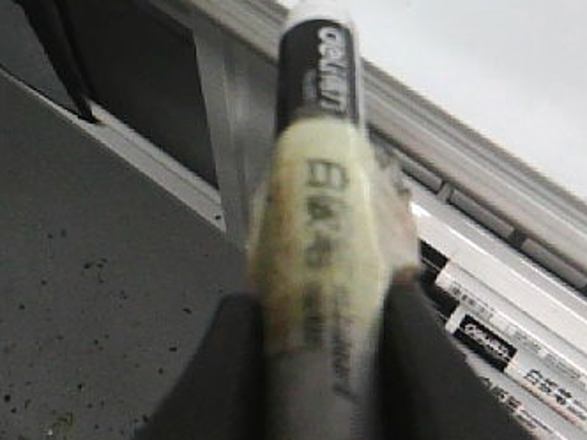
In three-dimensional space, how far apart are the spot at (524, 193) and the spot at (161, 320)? Roughly 0.88 m.
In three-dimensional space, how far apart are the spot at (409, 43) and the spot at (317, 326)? Roughly 0.19 m.
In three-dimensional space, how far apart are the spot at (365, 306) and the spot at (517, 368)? Roughly 0.32 m.
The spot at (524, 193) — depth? 0.28 m or so.
